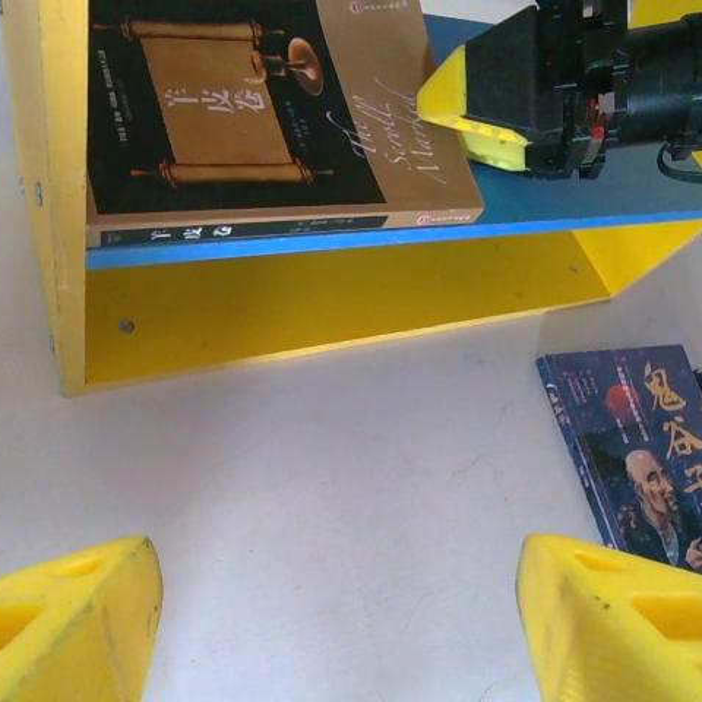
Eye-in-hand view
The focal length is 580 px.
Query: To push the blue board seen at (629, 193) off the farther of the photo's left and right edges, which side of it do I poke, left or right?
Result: right
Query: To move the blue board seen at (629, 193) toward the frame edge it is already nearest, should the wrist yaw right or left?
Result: left
